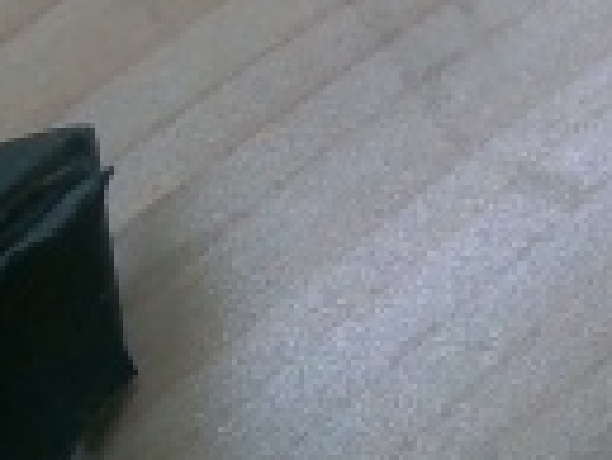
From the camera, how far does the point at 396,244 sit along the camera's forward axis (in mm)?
103

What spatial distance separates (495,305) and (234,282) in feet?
0.084

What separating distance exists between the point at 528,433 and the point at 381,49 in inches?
1.66

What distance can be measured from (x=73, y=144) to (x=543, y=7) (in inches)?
1.98

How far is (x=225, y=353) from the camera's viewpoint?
0.104m

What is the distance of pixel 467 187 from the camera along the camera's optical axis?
103mm

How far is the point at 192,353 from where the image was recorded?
0.344 ft

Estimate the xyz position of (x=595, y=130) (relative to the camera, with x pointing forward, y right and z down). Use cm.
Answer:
(10.2, 3.0, -1.0)

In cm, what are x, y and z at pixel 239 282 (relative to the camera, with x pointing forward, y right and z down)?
(10.6, -0.6, 0.5)

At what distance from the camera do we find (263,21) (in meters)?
0.112

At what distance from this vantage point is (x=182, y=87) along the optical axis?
4.41 inches

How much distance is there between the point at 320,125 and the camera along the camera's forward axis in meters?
0.108

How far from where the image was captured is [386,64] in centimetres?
10.8

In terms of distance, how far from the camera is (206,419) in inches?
4.06

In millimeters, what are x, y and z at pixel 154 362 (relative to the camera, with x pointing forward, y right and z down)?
(105, -14, 12)

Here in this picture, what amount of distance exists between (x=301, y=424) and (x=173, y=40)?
4.3 centimetres

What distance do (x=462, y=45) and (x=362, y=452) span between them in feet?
0.138
